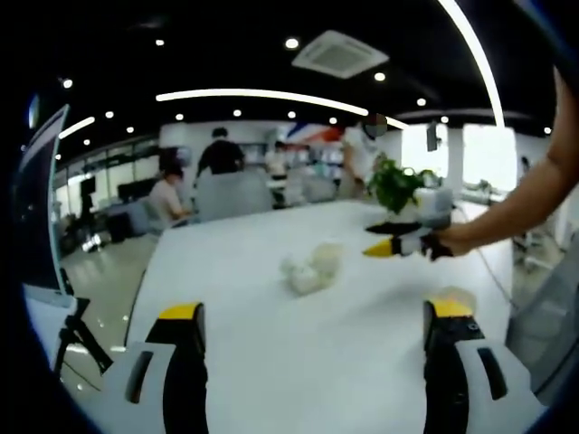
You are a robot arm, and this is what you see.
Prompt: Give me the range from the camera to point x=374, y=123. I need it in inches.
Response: 53.8 in

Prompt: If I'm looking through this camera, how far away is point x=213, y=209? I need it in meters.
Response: 0.992 m

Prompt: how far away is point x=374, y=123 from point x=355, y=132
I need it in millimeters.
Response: 190 mm

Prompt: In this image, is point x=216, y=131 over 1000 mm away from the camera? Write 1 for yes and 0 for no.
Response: 1

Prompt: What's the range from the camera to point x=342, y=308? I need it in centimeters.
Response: 34.9 cm

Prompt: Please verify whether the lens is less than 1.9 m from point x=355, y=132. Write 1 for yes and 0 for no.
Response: 1

